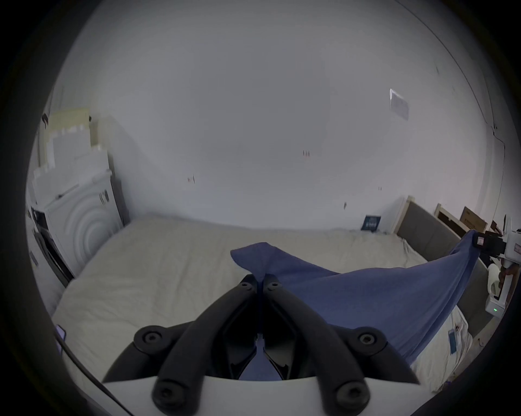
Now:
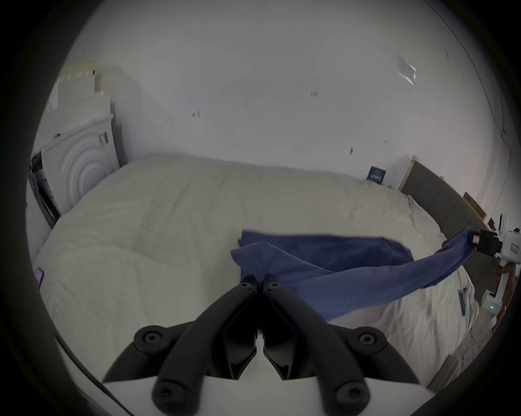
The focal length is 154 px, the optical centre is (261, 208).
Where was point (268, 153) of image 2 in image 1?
[263, 216]
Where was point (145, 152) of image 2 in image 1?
[145, 209]
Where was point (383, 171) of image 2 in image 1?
[378, 218]
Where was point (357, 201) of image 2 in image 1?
[347, 265]
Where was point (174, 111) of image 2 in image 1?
[170, 175]
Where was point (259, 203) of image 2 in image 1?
hidden
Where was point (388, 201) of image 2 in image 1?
[381, 254]
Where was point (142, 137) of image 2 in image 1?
[142, 195]
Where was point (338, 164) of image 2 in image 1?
[331, 220]
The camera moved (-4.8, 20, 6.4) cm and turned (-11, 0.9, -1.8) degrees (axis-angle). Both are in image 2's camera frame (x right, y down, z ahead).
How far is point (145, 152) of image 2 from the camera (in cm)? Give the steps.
In image 1: (145, 209)
Lens distortion: too large to triangulate
Depth by eye ≈ 83.2 cm
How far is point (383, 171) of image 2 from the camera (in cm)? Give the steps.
In image 1: (378, 218)
Lens distortion: too large to triangulate
Depth by eye ≈ 93.0 cm
